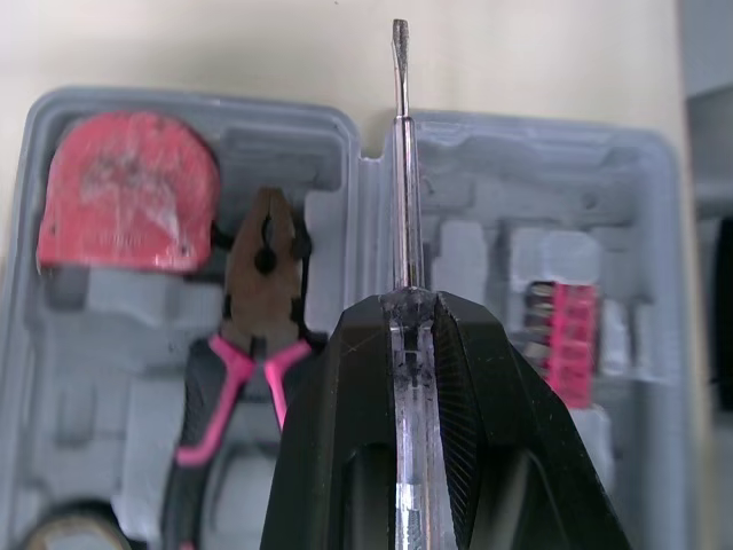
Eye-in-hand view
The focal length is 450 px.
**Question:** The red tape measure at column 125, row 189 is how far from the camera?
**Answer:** 6.1 inches.

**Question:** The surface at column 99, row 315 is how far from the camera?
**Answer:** 6.3 inches.

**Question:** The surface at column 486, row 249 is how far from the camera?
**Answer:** 6.9 inches.

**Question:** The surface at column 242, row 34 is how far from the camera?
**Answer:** 7.3 inches.

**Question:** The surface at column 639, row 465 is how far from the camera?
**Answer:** 7.0 inches.

